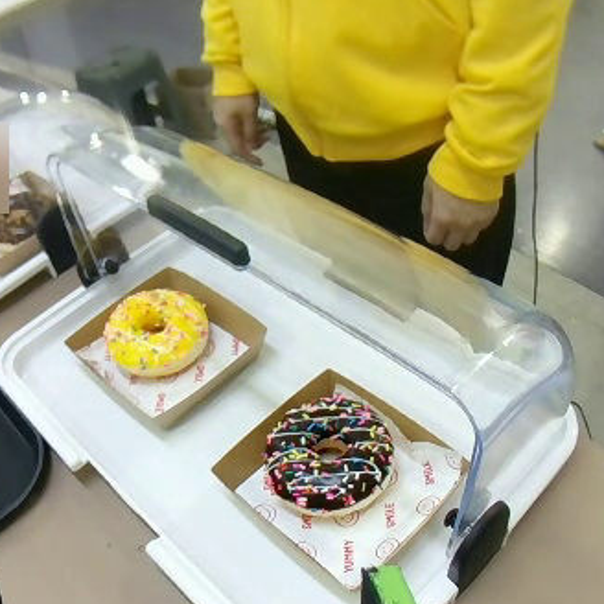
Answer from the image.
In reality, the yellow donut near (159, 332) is 87 mm wide.
